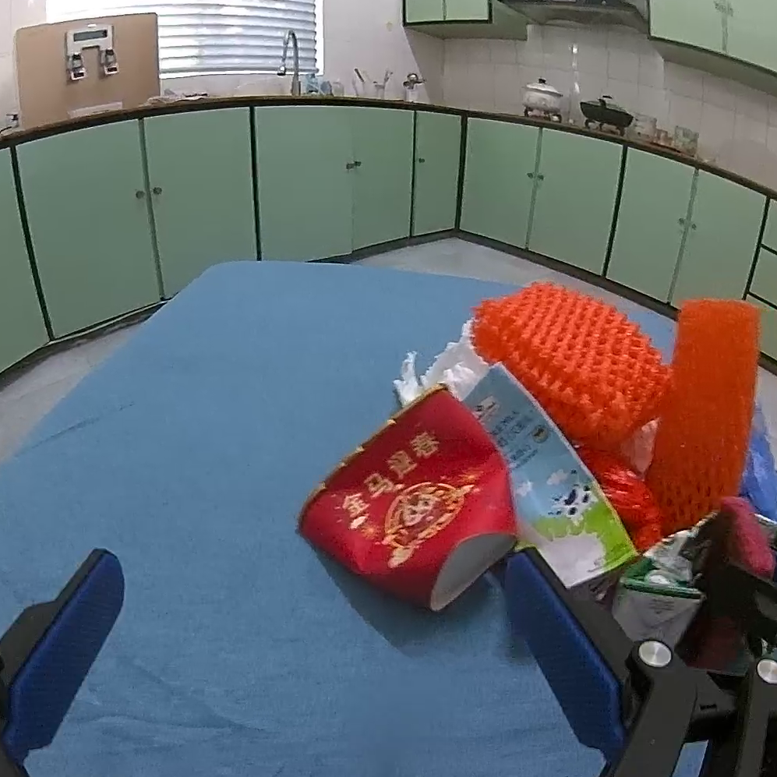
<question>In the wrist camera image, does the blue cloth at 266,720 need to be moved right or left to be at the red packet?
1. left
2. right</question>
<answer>2. right</answer>
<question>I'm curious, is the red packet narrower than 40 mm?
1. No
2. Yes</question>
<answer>1. No</answer>
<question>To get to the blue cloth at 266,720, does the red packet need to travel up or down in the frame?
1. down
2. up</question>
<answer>1. down</answer>
